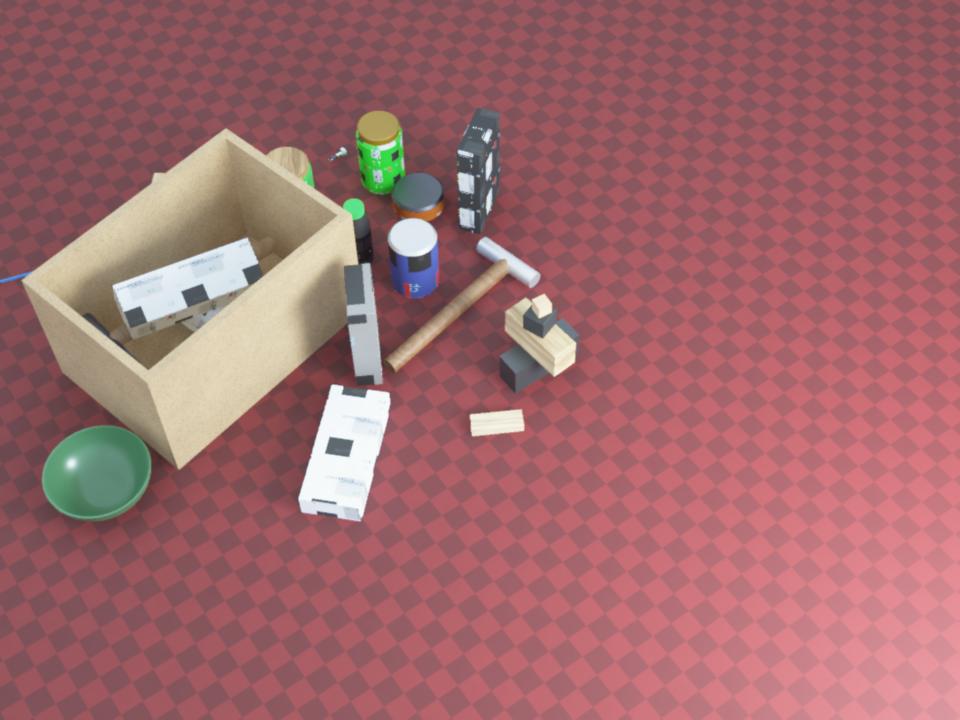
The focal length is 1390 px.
What's farther from the viewpoint: point x=344, y=521 or point x=314, y=113?
[1] point x=314, y=113
[2] point x=344, y=521
1

Let me know the depth of the box near x=345, y=453.
[1] 6.4 feet
[2] 4.0 feet
[3] 16.4 feet
[4] 10.2 feet
1

Tell me which of point x=949, y=130 and point x=159, y=453 sits nearer to the lens.
[1] point x=949, y=130
[2] point x=159, y=453
2

